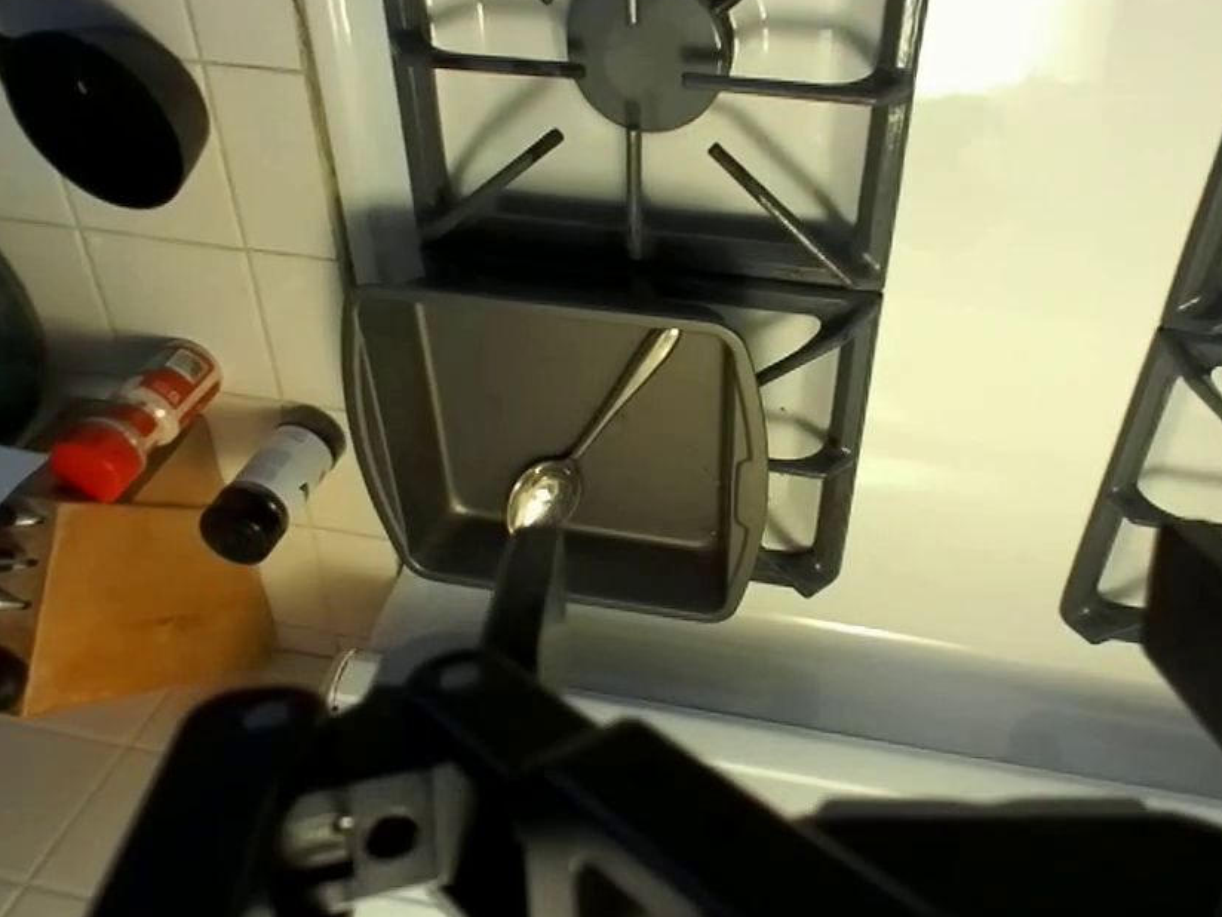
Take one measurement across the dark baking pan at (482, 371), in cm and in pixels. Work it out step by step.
Real span: about 24.0 cm
Opposite edges: (353, 432), (765, 470)
Apparent span = sqrt((765 - 353)^2 + (470 - 432)^2) = 414 px
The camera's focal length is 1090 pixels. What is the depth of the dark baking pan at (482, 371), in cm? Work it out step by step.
Distance from the camera = focal length * real span / apparent span = 1090 * 24.0 / 414 = 63.2 cm
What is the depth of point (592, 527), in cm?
71.2
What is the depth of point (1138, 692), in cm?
72.8
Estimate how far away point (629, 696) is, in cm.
71.8
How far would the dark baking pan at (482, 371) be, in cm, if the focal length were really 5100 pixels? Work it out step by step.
Distance from the camera = focal length * real span / apparent span = 5100 * 24.0 / 414 = 295.7 cm
